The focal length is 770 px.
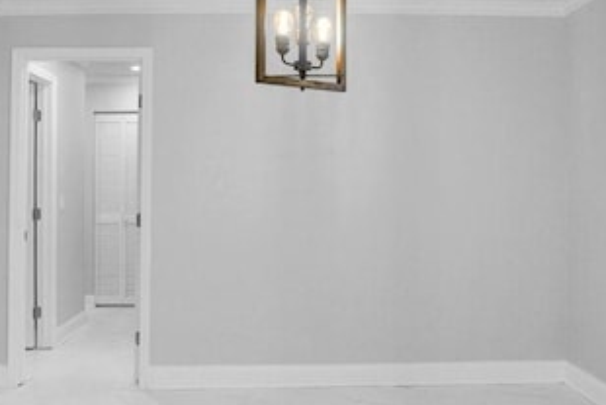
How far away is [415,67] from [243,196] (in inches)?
52.7

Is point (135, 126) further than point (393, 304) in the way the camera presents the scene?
Yes

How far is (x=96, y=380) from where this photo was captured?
16.1 feet

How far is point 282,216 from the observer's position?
4746 millimetres

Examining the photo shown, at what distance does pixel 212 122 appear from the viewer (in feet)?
15.5

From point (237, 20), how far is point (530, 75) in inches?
73.4

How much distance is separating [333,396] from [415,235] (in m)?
1.09

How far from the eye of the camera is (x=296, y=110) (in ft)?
15.5

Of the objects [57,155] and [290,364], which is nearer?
[290,364]

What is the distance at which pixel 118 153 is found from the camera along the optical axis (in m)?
7.85

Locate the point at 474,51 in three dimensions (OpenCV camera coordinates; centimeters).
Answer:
(107, -94, 480)

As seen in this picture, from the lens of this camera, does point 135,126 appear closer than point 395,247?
No

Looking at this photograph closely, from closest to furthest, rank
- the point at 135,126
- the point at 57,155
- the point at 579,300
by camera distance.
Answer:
the point at 579,300 < the point at 57,155 < the point at 135,126

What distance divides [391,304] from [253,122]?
1.42 m

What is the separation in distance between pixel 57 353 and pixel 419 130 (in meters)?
3.15

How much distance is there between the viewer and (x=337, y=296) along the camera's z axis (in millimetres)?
4781

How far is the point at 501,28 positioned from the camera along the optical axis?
15.7ft

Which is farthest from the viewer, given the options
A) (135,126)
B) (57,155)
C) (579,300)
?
(135,126)

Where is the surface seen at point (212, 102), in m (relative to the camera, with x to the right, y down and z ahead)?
(-0.56, -0.62, 4.72)

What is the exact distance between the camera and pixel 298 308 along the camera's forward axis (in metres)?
4.77

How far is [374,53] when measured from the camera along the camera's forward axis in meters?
4.76

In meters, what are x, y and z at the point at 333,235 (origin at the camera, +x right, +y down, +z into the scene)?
(0.19, 0.20, 4.77)

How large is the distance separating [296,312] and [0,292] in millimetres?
1826
